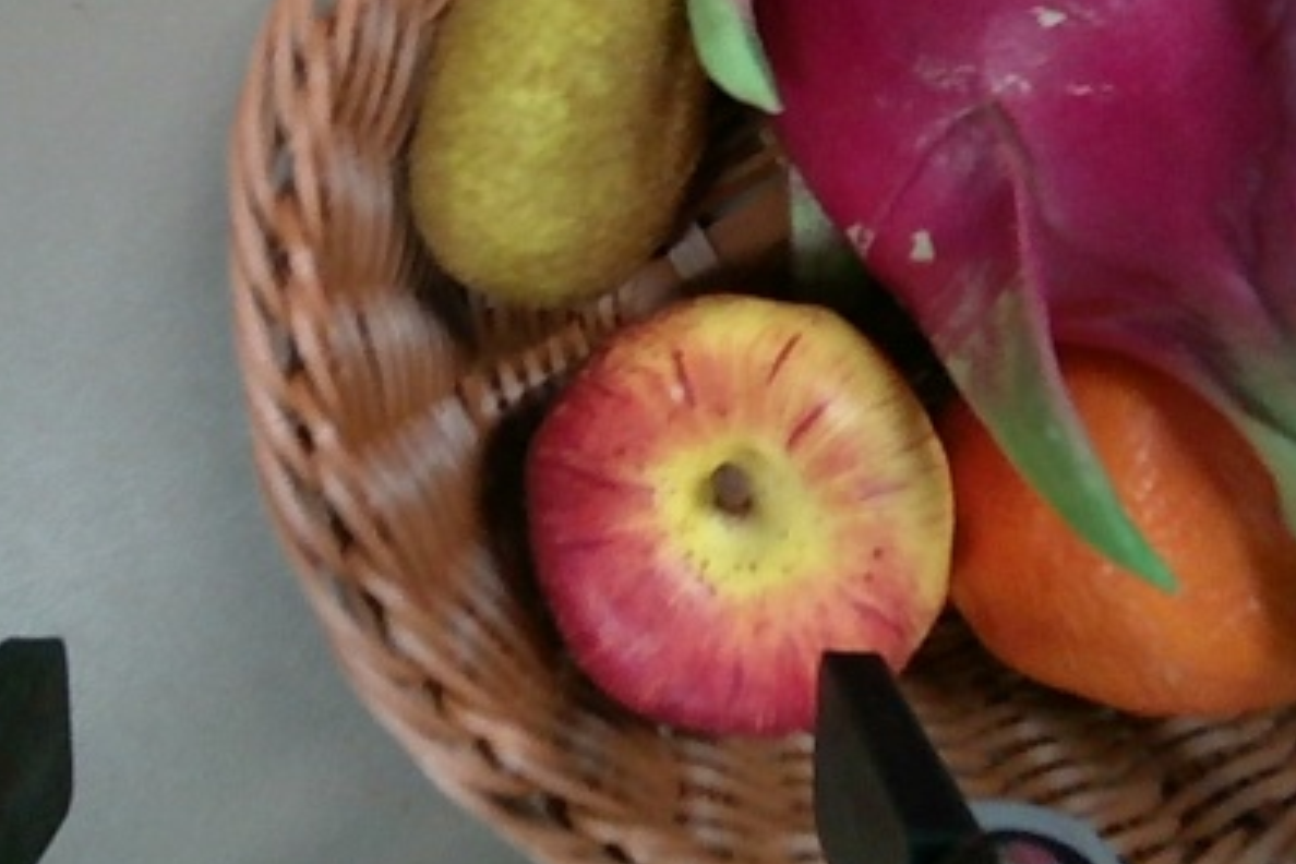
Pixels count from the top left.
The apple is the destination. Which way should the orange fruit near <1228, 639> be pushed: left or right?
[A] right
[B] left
B
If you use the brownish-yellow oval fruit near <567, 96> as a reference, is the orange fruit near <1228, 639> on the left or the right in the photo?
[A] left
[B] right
B
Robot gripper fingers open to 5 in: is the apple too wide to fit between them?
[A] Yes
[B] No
B
